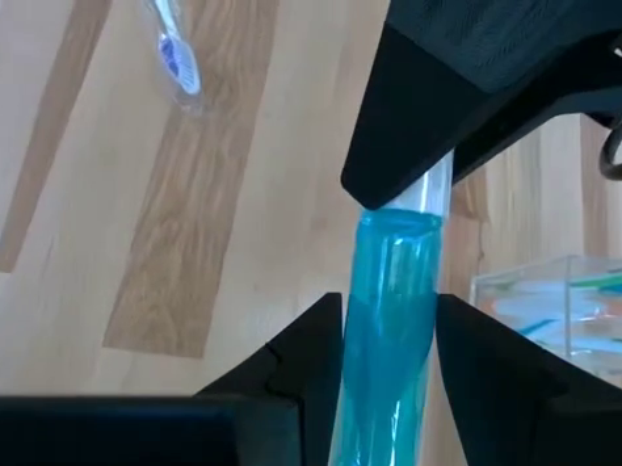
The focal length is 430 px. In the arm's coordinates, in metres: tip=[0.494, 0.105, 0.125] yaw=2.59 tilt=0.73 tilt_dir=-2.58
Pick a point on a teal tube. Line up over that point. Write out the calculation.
Teal tube: at (391, 314)
Spot straight below the gripper: (389, 310)
Offset right in the picture ≈ -0.005 m
Offset up in the picture ≈ -0.002 m
Picture right, in the arm's axes = (cos(yaw), sin(yaw)) = (cos(2.59), sin(2.59)) = (-0.852, 0.524)
Picture up, in the arm's axes = (-sin(yaw), cos(yaw)) = (-0.524, -0.852)
Move = offset right * picture right + offset up * picture up = -0.005 * (-0.852, 0.524) + (-0.002) * (-0.524, -0.852) = (0.005, -0.001) m
Goal = tip + move = (0.494, 0.105) + (0.005, -0.001) = (0.499, 0.104) m
Distance to move = sqrt(0.005^2 + (-0.001)^2) = 0.005 m
Lined up before the move (within 0.02 m)? 0.005 < 0.02, so yes
